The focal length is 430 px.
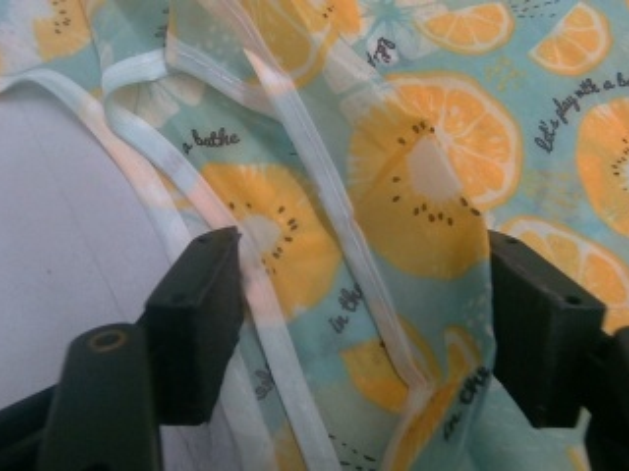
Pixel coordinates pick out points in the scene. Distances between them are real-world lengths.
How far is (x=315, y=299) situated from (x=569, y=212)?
78mm

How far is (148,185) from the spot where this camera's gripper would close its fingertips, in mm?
57

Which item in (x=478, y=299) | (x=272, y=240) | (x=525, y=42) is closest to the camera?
(x=478, y=299)

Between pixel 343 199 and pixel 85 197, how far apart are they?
0.07m

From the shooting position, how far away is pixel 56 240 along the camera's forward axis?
0.358ft

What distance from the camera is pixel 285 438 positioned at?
3.74 inches

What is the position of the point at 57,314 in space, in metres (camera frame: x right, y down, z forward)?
(-0.062, 0.019, 0.103)

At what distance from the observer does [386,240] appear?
3.51 inches

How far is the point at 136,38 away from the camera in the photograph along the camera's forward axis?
0.407ft

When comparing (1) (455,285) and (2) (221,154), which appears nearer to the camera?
(1) (455,285)

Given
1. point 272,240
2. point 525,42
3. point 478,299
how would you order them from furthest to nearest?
point 525,42
point 272,240
point 478,299

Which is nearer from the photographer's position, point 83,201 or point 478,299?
point 478,299

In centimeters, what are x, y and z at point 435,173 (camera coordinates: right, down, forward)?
(2.4, -1.2, 8.4)

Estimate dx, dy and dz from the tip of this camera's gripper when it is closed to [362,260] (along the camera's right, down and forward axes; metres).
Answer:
(0.002, -0.001, -0.021)

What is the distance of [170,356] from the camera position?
67mm

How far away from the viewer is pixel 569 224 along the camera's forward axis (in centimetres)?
12.1

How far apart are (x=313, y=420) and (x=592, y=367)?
0.186 ft

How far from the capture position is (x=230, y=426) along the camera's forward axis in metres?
0.10

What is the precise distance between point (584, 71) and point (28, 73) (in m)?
0.17

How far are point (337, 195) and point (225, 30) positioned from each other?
0.153 feet

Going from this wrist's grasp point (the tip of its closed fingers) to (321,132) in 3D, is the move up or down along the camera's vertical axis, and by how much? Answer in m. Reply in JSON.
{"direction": "up", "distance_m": 0.029}

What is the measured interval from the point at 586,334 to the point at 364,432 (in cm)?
5.2

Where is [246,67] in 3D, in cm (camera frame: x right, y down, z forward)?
(-1.6, -3.9, 9.8)

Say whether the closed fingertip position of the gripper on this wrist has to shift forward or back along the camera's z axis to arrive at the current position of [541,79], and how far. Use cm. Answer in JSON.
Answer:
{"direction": "forward", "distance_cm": 2.5}

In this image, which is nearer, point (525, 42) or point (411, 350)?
point (411, 350)

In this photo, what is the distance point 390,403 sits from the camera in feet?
0.31

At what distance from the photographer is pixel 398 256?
0.289 feet
